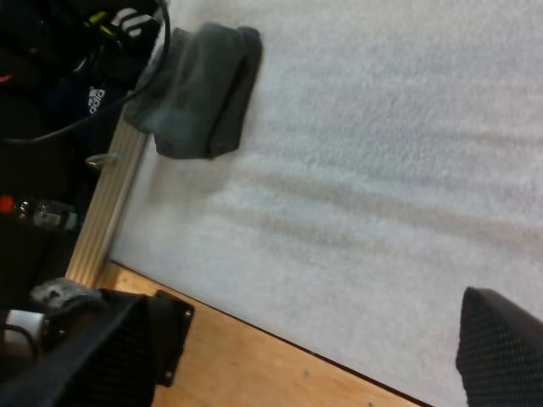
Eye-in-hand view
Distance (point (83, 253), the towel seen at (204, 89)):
38.0 centimeters
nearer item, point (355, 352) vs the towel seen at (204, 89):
point (355, 352)
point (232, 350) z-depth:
56.3 centimeters
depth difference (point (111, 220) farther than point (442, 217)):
40.2 centimeters
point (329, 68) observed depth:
54.9 centimeters
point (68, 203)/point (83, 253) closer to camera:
point (83, 253)
